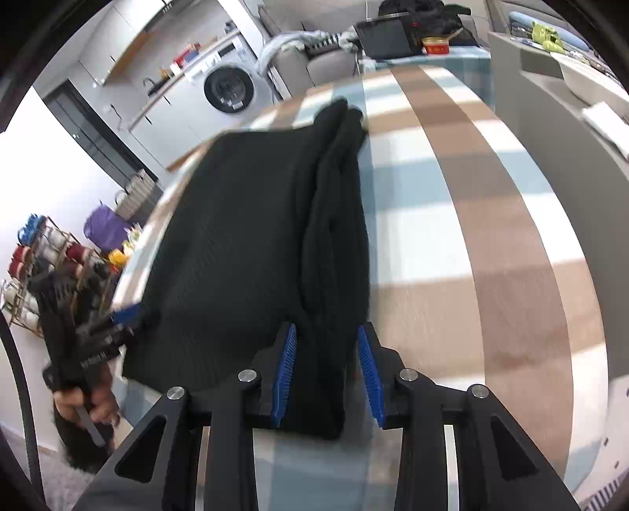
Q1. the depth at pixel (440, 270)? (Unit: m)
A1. 0.150 m.

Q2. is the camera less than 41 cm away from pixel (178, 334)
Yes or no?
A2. Yes.

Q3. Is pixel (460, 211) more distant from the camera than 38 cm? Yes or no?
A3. No.

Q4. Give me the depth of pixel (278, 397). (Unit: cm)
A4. 6.9 cm.

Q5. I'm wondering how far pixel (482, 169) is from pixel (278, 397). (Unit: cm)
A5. 23.3 cm.

